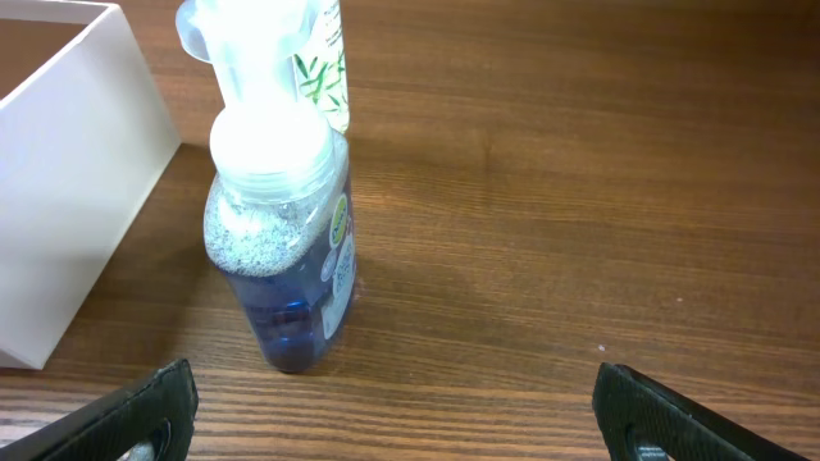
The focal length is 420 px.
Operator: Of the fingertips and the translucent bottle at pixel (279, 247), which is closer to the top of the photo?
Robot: The translucent bottle at pixel (279, 247)
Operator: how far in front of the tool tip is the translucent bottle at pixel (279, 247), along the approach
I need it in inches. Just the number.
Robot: 2.2
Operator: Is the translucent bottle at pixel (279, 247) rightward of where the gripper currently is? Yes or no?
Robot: No
